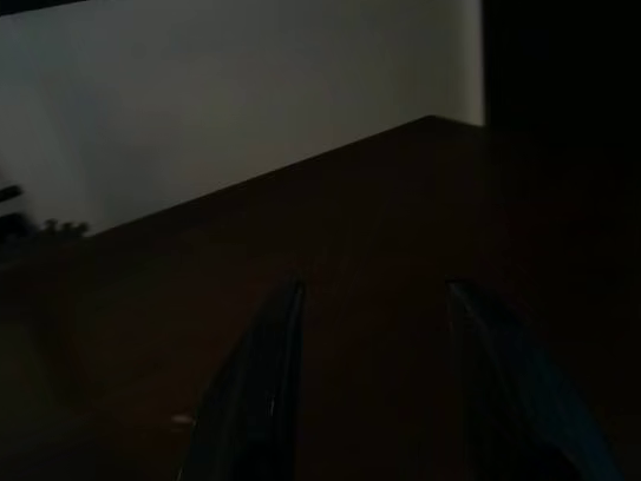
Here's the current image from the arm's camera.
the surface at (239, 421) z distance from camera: 67 millimetres
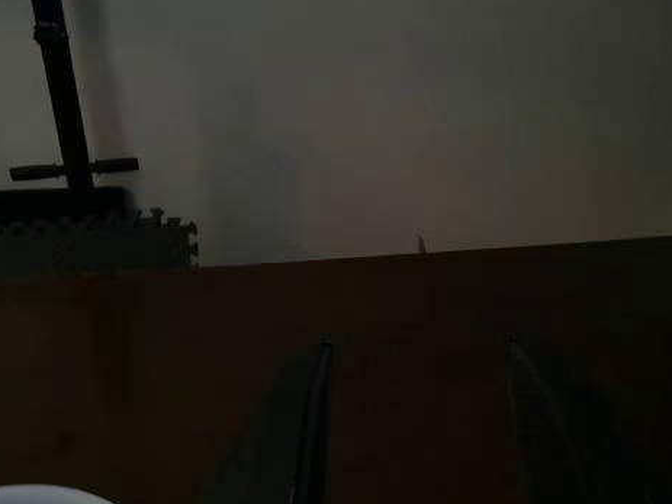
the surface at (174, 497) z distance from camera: 297 millimetres
